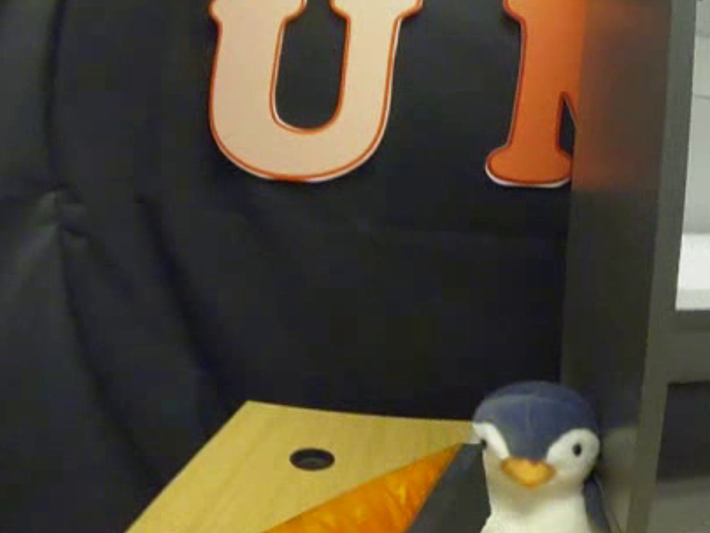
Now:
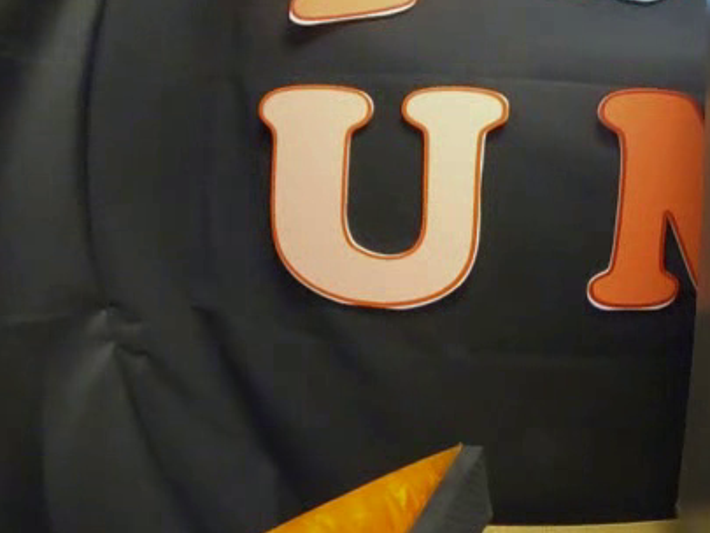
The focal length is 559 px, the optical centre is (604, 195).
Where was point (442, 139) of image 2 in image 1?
[363, 25]
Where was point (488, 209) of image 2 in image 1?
[398, 86]
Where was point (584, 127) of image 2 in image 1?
[491, 16]
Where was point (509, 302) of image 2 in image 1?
[413, 177]
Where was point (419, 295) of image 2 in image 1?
[331, 167]
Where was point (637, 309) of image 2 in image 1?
[533, 185]
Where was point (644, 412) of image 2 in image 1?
[537, 293]
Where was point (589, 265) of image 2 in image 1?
[489, 141]
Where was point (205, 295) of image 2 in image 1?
[147, 178]
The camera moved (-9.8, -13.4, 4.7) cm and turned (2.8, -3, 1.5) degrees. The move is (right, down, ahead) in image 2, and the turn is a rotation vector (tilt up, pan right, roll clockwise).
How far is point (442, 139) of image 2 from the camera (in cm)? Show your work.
In image 1: (363, 25)
Lens distortion: too large to triangulate
Estimated depth: about 64.2 cm
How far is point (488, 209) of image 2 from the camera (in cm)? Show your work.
In image 1: (398, 86)
Lens distortion: too large to triangulate
Estimated depth: about 64.9 cm
